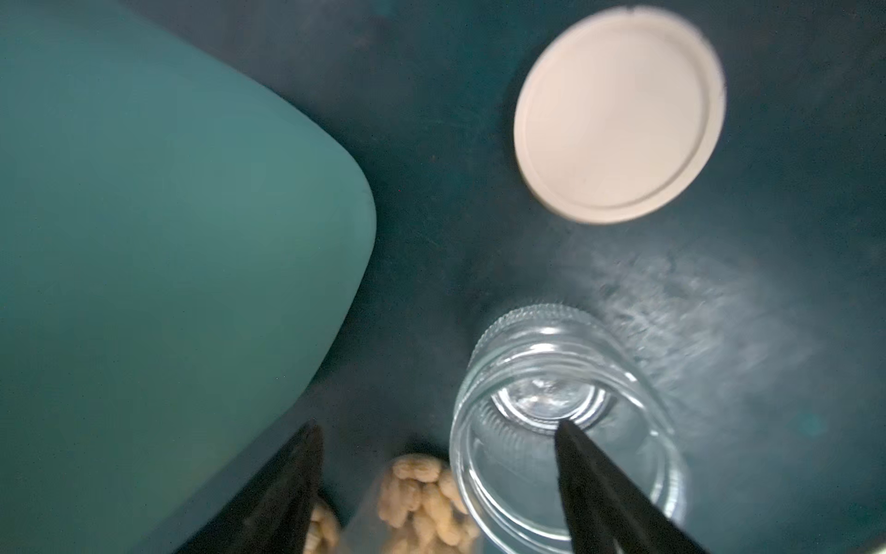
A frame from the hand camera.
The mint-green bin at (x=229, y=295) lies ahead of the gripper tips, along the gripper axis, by 1.6 cm.
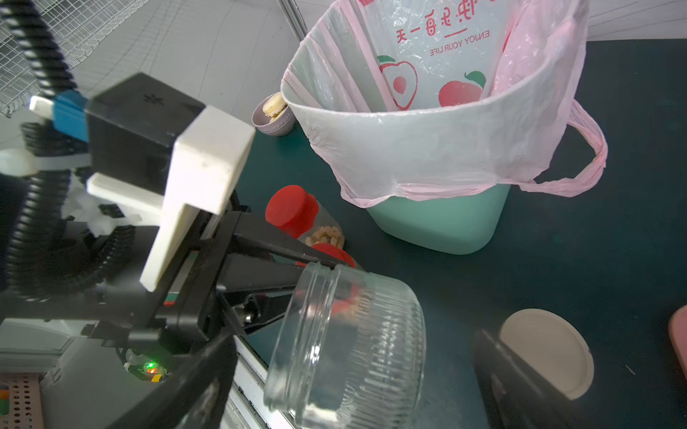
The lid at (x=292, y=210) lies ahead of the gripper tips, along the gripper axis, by 22.8 cm.
